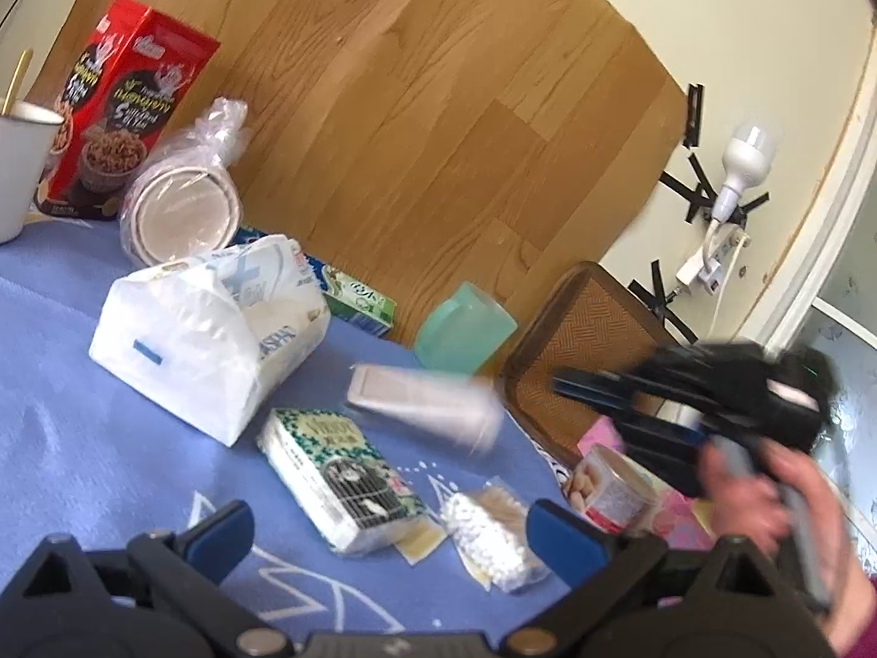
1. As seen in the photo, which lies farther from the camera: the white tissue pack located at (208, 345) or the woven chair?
I'd go with the woven chair.
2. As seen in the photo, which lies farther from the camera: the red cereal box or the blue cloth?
I'd go with the red cereal box.
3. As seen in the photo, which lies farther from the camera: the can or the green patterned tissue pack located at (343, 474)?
I'd go with the can.
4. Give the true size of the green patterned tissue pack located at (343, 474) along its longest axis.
around 8 centimeters
